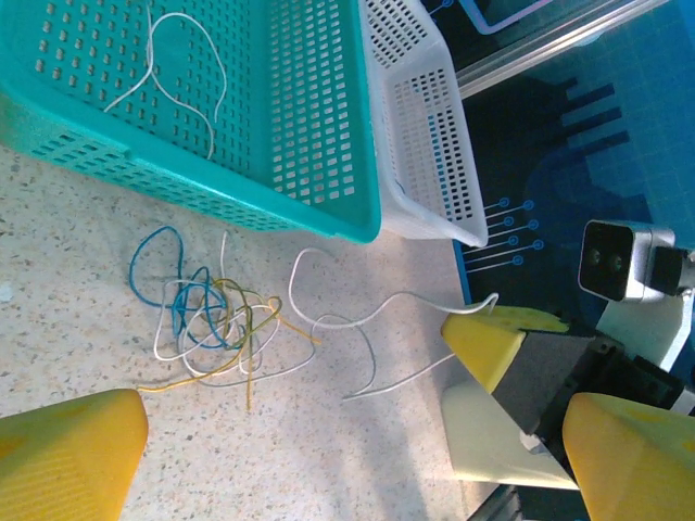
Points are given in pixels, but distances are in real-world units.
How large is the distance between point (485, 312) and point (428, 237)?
325 mm

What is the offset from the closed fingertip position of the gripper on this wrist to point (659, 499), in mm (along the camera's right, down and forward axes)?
(48, 4, -27)

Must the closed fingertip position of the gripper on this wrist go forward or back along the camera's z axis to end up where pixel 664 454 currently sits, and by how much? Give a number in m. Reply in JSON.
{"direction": "back", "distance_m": 0.028}

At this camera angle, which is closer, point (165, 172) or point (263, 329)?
point (165, 172)

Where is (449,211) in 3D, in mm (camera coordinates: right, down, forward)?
(142, -68, 592)

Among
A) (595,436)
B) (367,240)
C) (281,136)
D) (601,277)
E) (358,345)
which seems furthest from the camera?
(358,345)

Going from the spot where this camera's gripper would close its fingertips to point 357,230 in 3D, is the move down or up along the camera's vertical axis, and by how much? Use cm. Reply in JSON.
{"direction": "up", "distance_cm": 5.5}

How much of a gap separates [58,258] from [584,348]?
28.8 centimetres

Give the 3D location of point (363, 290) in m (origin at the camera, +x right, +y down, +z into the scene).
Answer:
(0.018, 0.035, 0.487)

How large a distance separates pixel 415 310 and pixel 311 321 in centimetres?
21.9

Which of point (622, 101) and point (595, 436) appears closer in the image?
point (595, 436)

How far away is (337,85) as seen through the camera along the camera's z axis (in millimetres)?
380

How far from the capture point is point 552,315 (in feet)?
0.791

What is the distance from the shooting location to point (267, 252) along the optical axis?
0.378 meters

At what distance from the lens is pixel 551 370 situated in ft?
0.676

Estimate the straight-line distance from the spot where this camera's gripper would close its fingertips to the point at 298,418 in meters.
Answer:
0.287

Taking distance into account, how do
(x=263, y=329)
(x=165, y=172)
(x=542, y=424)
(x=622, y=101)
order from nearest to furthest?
1. (x=165, y=172)
2. (x=542, y=424)
3. (x=263, y=329)
4. (x=622, y=101)

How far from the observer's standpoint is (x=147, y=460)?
0.252 metres

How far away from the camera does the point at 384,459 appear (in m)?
0.442

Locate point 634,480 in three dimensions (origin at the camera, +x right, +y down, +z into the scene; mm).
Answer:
(49, 38, 72)

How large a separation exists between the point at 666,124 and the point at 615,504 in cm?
75.5

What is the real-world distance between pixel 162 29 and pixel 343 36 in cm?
15.8

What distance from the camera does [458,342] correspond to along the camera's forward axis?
219 millimetres

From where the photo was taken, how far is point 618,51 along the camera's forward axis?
686 mm

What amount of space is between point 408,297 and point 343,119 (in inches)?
11.08

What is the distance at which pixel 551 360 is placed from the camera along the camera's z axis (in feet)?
0.673

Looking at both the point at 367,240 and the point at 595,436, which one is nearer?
the point at 595,436
